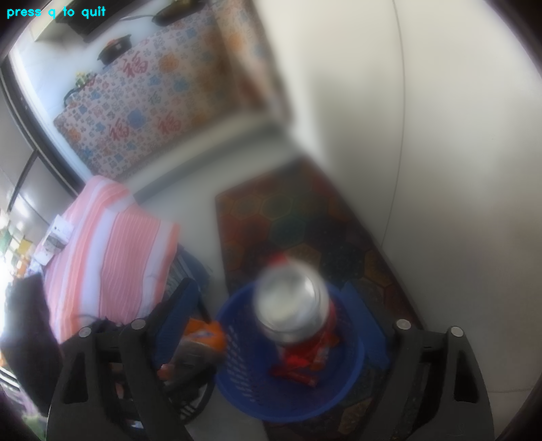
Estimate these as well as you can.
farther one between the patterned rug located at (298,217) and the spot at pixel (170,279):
the patterned rug located at (298,217)
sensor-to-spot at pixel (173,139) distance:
915 mm
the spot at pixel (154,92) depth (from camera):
701 mm
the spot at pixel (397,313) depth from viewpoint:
442 mm
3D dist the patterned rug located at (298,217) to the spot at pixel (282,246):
122 mm
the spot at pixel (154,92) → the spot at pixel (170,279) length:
811 mm
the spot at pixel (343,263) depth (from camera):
578 mm
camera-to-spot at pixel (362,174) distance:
418 mm
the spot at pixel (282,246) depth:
675 mm
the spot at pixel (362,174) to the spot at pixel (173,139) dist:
900 mm
